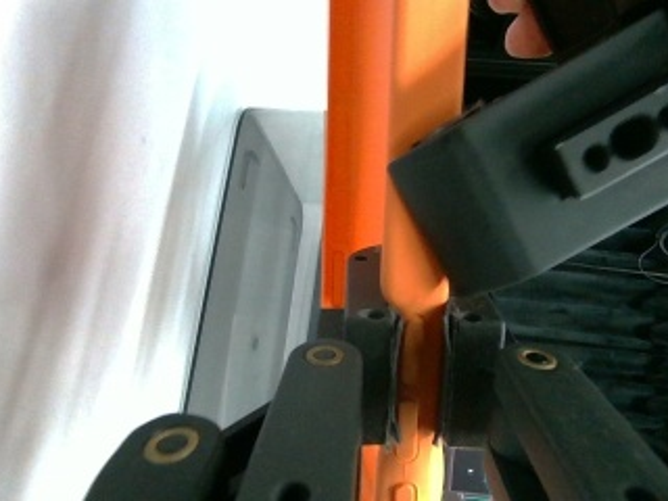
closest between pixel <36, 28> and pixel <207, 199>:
pixel <36, 28>
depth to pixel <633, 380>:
1.9m
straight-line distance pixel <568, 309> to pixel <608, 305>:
0.2m
